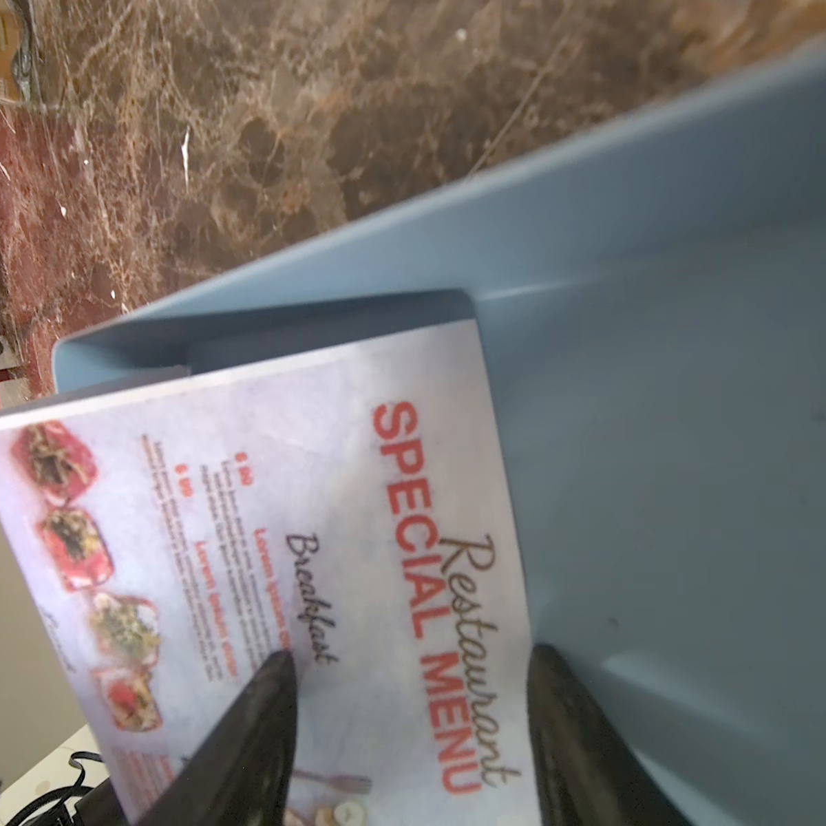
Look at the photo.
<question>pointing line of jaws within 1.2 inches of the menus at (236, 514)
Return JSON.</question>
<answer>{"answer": false}</answer>
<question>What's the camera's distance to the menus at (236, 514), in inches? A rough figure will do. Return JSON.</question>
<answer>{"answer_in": 4}</answer>
